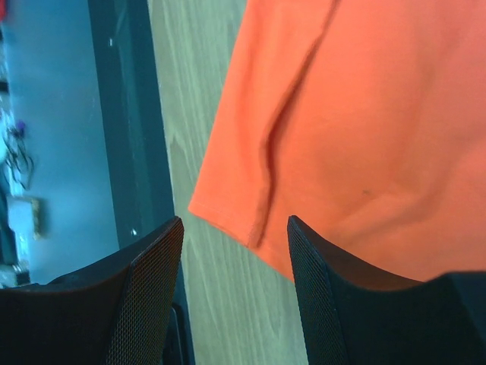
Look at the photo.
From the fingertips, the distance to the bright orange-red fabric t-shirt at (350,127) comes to 109 mm.
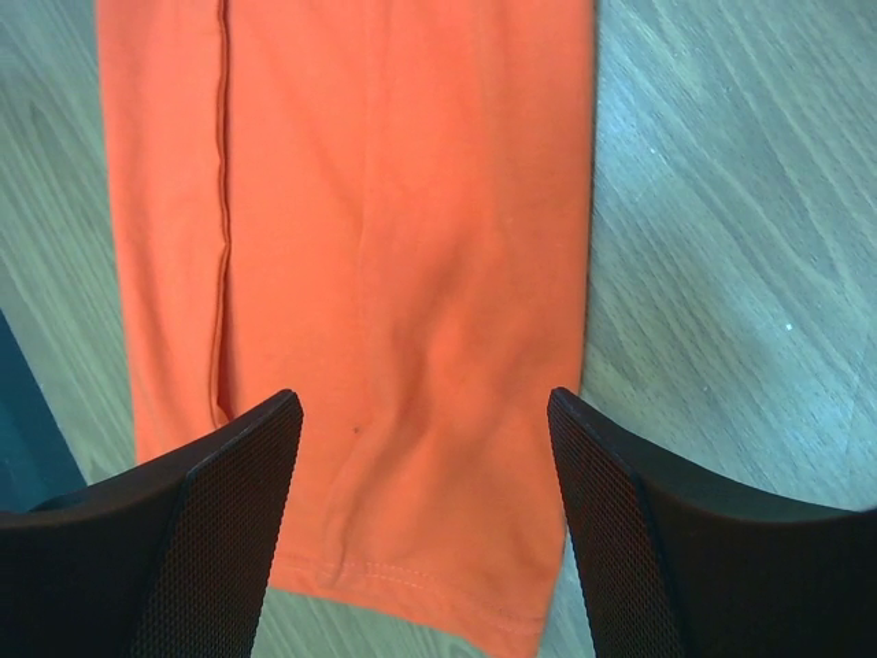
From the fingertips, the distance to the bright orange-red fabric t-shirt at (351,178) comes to 131 mm.
